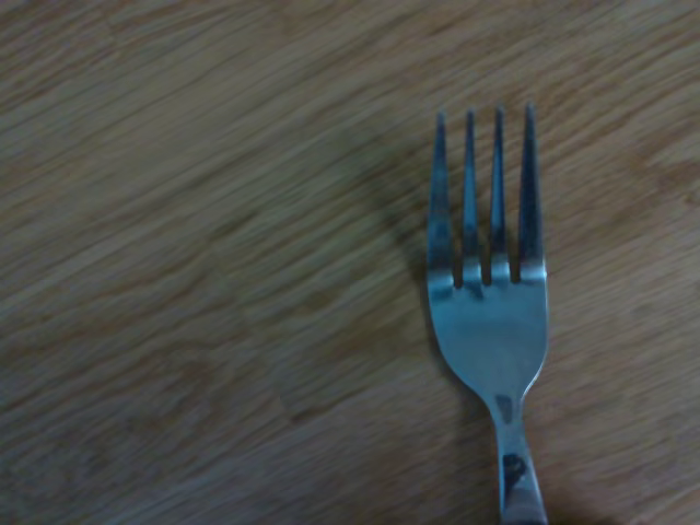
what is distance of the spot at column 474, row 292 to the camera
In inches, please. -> 5.6 inches
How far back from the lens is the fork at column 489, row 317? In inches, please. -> 5.6 inches
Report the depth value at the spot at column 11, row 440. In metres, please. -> 0.145 metres
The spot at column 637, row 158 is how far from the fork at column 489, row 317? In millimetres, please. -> 51 millimetres
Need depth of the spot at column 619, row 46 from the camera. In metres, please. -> 0.154 metres
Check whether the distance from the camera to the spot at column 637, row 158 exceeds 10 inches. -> no
